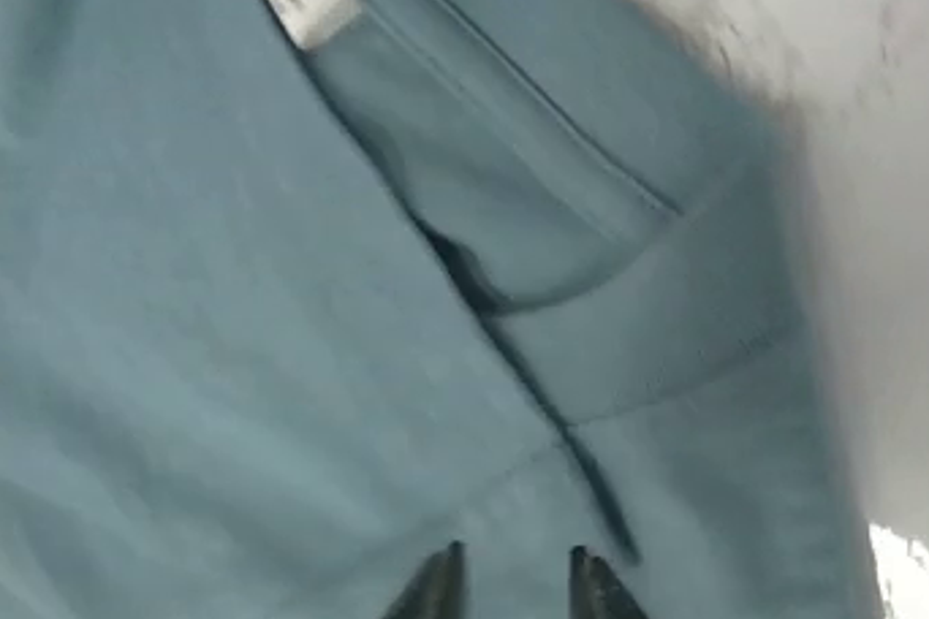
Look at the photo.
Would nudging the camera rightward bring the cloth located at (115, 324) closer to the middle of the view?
No
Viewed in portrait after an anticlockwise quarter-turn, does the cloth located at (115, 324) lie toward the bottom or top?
Bottom
